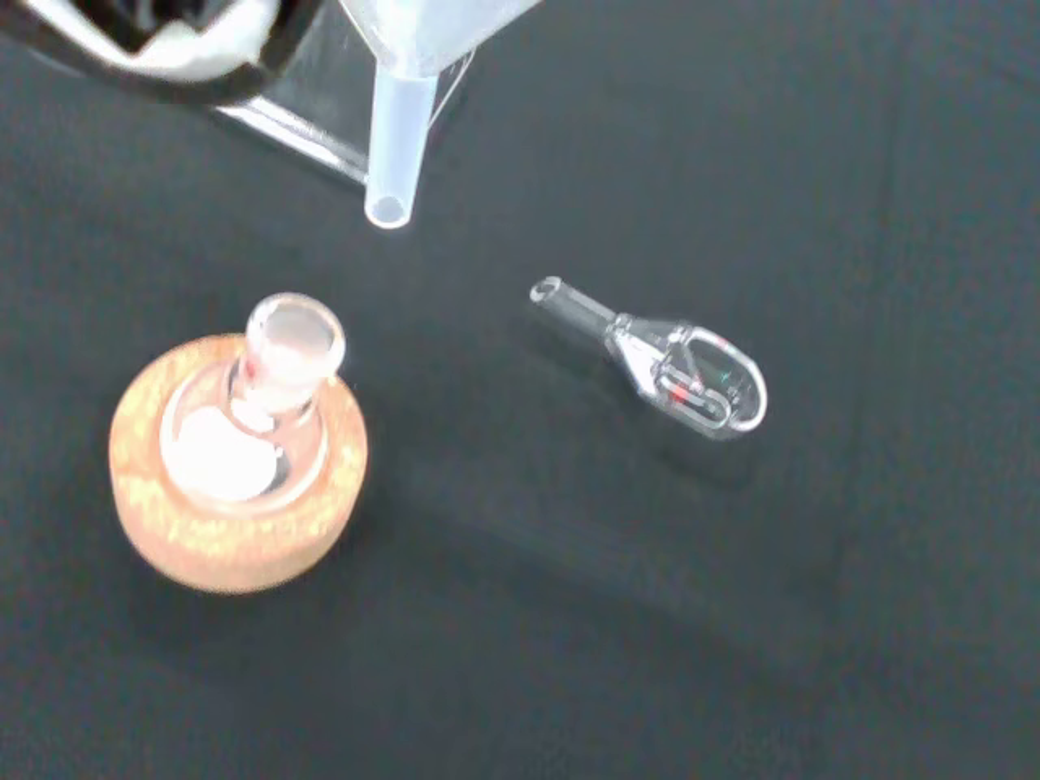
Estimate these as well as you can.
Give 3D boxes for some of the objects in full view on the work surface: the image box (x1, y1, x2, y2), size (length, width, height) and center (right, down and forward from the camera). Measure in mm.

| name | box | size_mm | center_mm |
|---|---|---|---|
| round wooden stand | [109, 335, 367, 593] | [77, 74, 32] | [-93, 27, 327] |

